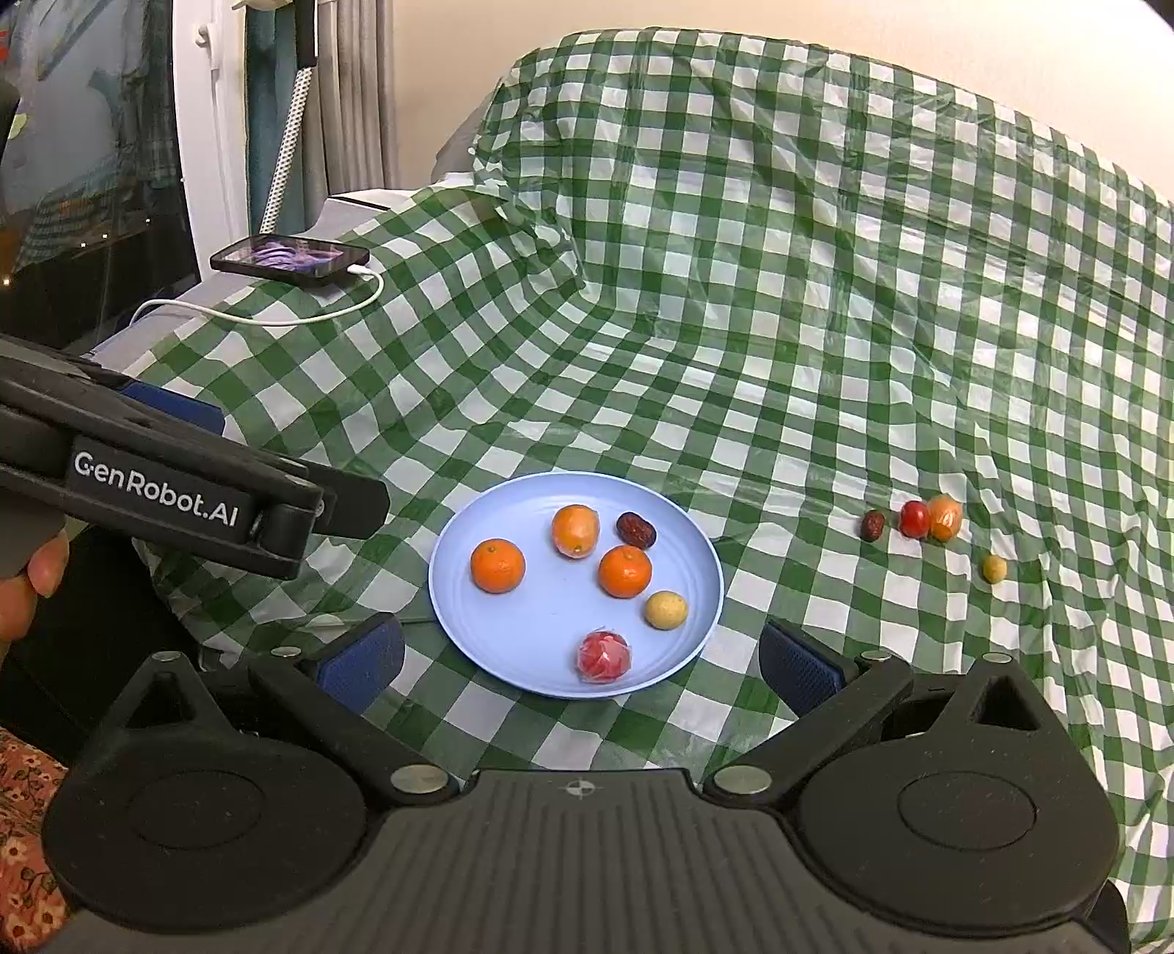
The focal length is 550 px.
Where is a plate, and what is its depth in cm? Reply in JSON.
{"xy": [469, 587], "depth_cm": 37.1}
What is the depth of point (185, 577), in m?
0.289
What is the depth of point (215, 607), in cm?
30.3
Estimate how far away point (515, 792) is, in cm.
5.5
